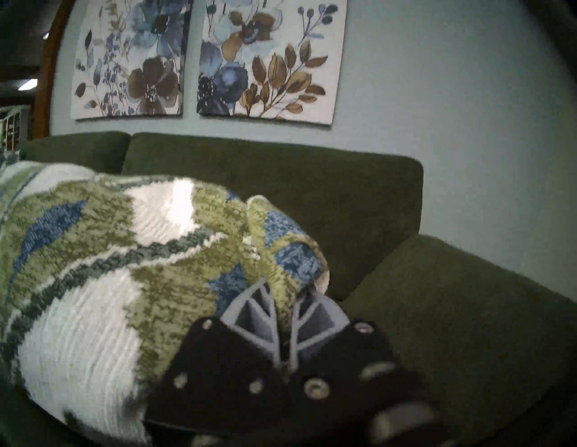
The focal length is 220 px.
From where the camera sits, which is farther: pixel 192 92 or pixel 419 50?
pixel 192 92

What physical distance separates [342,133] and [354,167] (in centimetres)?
38.5

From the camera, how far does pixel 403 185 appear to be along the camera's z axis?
0.61 meters

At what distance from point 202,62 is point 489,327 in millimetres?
1236

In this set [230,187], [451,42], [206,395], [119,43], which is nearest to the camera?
[206,395]

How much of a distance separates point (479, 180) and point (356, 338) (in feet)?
4.02

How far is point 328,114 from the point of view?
0.89m

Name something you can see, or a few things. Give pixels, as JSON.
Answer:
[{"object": "cushion", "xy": [94, 280]}]

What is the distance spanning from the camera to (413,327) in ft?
1.02

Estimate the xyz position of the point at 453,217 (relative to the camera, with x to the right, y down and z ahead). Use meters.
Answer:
(0.805, -0.018, 0.962)

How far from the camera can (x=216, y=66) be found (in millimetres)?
879

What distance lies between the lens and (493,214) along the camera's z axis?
0.92 meters

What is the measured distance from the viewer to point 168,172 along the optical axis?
0.66 meters

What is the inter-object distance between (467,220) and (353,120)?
73.3 centimetres

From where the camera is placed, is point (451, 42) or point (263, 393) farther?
point (451, 42)

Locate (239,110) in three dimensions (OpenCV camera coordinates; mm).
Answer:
(-201, -487, 929)

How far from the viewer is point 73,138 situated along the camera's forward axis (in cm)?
72.0

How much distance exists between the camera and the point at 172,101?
953mm
